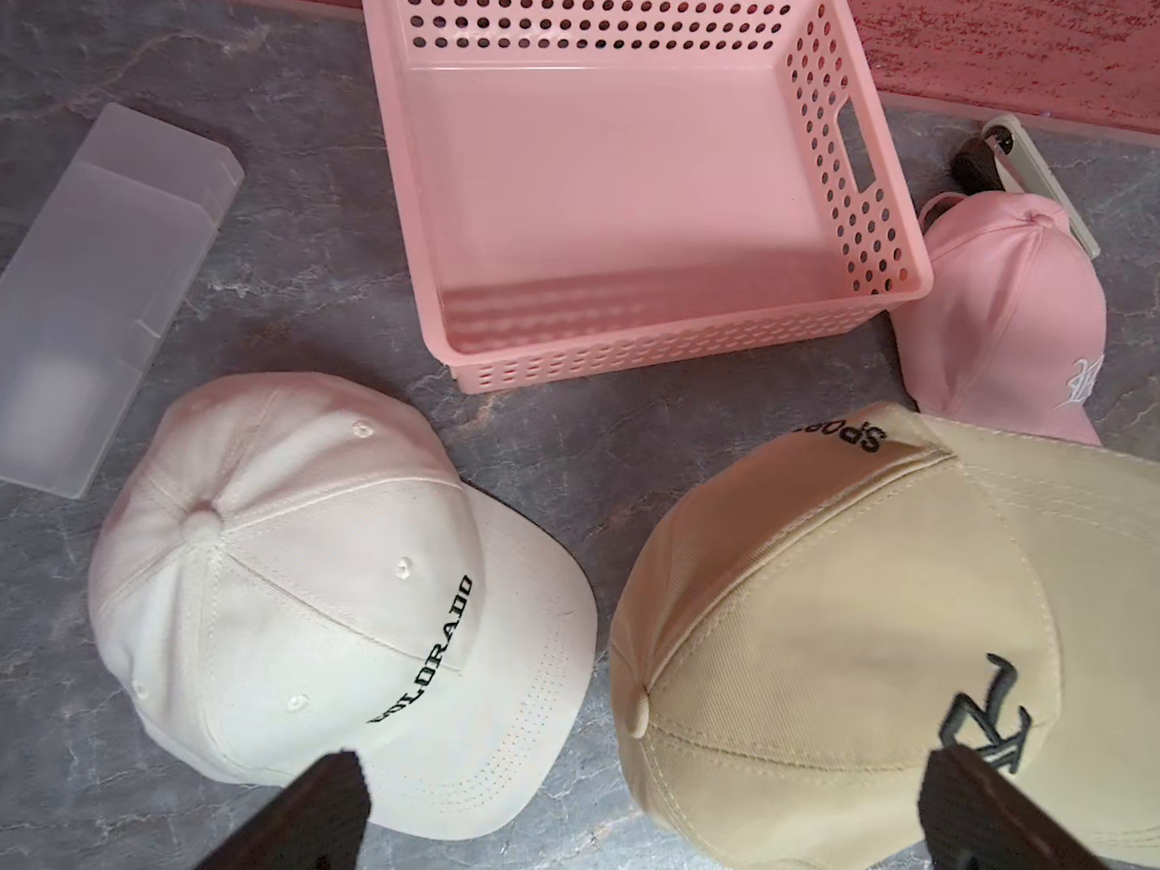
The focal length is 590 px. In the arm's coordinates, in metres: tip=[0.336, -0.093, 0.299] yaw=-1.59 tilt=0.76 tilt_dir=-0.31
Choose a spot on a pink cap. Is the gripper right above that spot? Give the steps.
Pink cap: pixel (1007, 309)
Where the gripper would land: (526, 653)
Error right in the image ≈ 0.317 m
Error up in the image ≈ 0.213 m
Image right, in the arm's axes = (cos(yaw), sin(yaw)) = (cos(-1.59), sin(-1.59)) = (-0.019, -1.000)
Image up, in the arm's axes = (-sin(yaw), cos(yaw)) = (1.000, -0.019)
Move = error right * image right + error up * image up = 0.317 * (-0.019, -1.000) + 0.213 * (1.000, -0.019) = (0.207, -0.321) m
New position = tip + move = (0.336, -0.093) + (0.207, -0.321) = (0.543, -0.414) m
Length of the move = sqrt(0.207^2 + (-0.321)^2) = 0.382 m
Lined up (within 0.02 m)? 0.382 >= 0.02, so no
